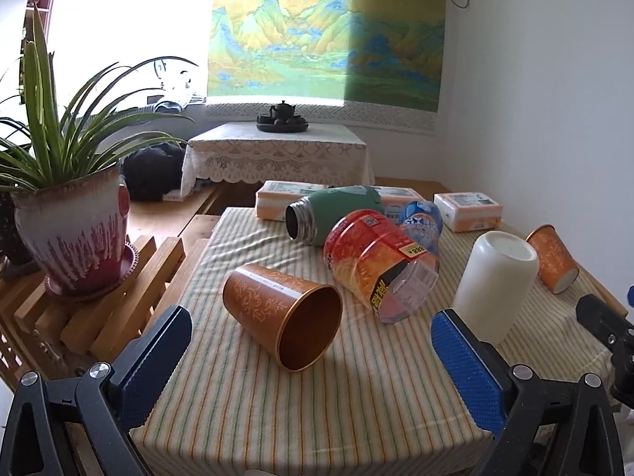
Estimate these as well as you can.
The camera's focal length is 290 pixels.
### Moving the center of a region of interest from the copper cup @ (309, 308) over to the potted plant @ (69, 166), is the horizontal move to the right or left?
Left.

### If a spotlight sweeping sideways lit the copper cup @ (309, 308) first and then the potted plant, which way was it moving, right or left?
Left.

